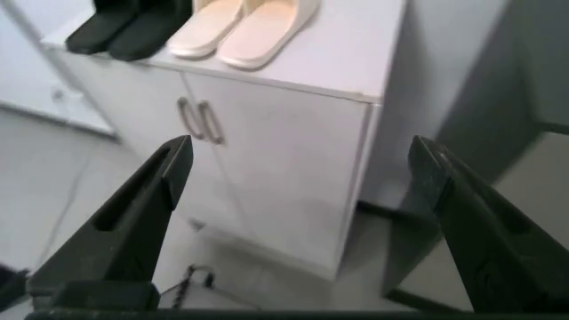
(1) If I'm looking through this camera, how far away is pixel (437, 237)?
A) 11 inches
B) 32 inches
C) 19 inches
D) 6 inches
Solution: C
